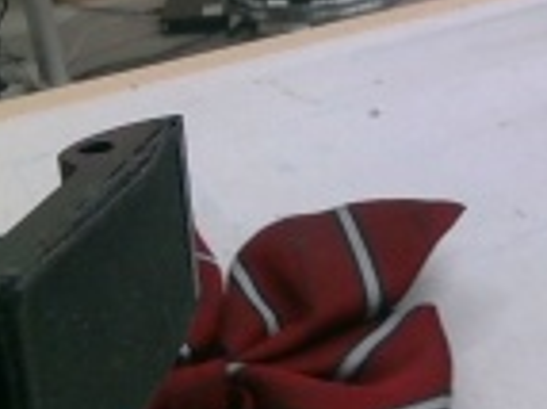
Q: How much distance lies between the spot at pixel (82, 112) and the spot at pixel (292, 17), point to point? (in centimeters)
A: 90 cm
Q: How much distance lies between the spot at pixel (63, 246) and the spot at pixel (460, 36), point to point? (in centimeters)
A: 40 cm
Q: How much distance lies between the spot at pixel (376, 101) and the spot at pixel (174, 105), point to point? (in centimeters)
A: 9 cm
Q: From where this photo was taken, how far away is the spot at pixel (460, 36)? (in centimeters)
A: 44 cm
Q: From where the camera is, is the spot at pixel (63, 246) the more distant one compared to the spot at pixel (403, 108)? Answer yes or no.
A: no
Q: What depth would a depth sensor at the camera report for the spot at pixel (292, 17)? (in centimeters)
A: 126 cm
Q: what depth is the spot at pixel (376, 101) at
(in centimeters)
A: 38 cm
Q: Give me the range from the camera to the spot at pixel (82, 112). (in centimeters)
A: 40 cm
